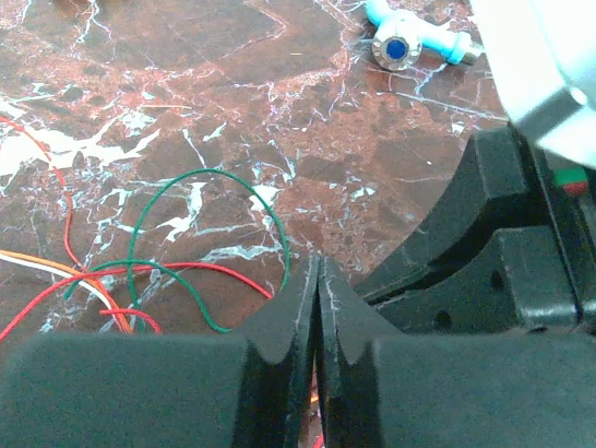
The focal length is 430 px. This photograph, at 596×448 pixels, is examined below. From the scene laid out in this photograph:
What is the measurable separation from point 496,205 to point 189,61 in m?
0.261

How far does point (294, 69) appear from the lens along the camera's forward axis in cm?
32.1

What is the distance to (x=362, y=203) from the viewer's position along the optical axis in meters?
0.266

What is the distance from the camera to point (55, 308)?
0.200m

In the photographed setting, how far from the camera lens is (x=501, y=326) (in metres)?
0.098

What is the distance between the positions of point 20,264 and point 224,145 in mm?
125

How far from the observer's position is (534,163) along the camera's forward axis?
0.098 metres

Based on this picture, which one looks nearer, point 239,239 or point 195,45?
point 239,239

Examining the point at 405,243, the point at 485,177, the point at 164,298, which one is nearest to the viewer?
the point at 485,177

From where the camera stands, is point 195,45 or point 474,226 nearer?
point 474,226

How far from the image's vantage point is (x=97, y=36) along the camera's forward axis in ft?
0.980

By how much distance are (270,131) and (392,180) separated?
87 mm

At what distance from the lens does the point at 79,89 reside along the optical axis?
0.271 meters

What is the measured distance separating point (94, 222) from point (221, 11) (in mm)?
211

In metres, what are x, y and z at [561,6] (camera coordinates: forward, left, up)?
(0.053, -0.034, 0.028)

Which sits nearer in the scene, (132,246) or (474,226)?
(474,226)

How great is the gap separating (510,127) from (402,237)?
157mm

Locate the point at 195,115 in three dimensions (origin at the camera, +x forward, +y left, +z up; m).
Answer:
(0.278, 0.066, 0.071)

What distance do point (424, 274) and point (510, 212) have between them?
0.040 metres

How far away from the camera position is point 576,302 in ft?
0.277

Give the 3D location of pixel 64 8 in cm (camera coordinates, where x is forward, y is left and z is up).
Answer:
(30.7, 16.7, 15.5)

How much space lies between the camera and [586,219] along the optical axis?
95 mm

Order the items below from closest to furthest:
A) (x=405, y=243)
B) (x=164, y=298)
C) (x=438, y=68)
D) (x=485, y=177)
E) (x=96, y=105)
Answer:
(x=485, y=177) < (x=405, y=243) < (x=164, y=298) < (x=96, y=105) < (x=438, y=68)
